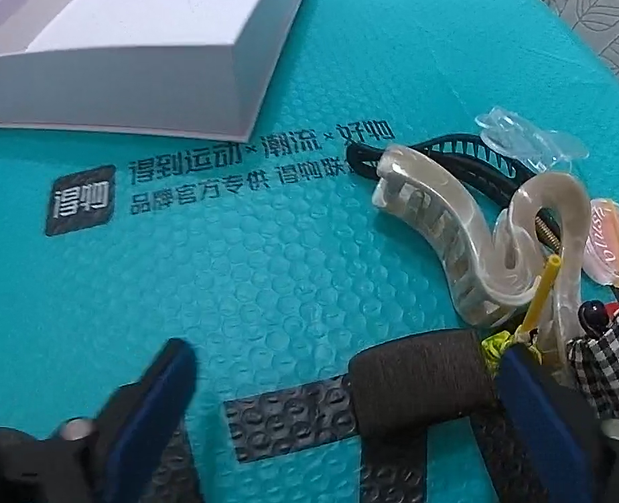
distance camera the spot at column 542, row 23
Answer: 0.278 meters
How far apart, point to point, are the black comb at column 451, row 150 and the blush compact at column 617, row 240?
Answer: 0.098 meters
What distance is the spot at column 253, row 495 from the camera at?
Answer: 0.120 meters
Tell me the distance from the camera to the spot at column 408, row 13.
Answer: 0.275 meters
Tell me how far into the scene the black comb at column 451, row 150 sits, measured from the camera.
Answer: 0.190 meters
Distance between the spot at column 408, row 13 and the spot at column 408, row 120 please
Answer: 0.133 meters
